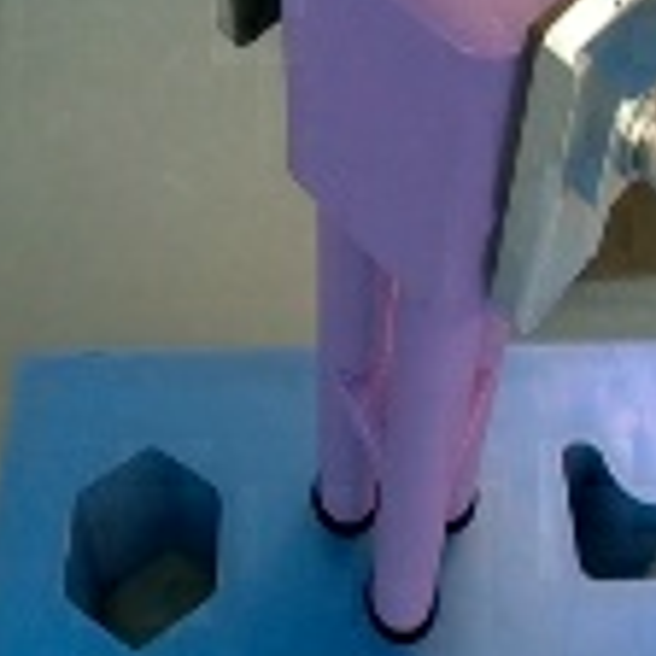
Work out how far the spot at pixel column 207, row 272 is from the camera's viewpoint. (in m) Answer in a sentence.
I'd say 0.347 m.
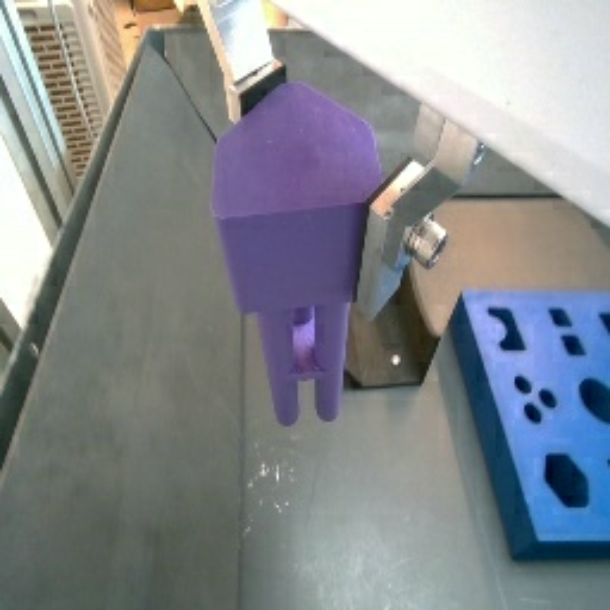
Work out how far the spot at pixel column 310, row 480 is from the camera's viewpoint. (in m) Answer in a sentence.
I'd say 0.398 m.
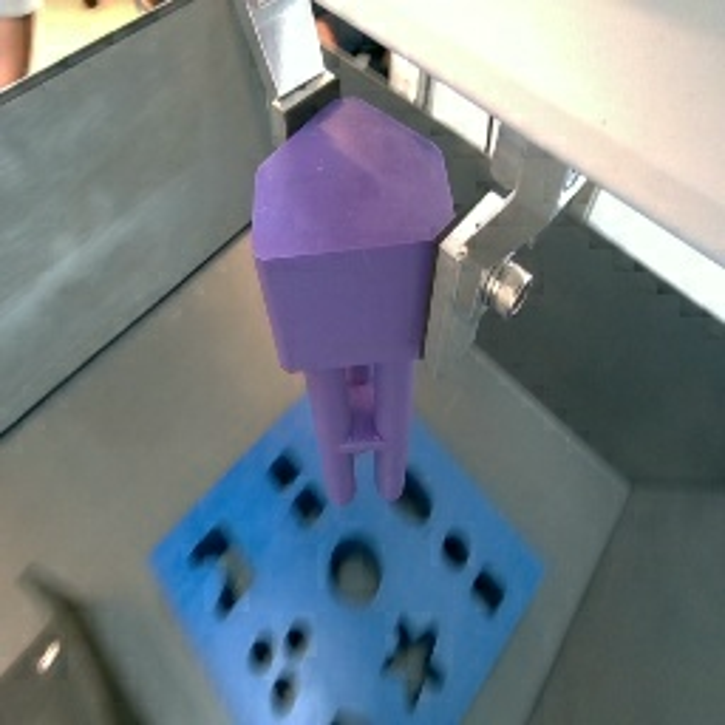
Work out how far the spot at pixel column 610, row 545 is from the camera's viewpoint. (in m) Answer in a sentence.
I'd say 0.406 m.
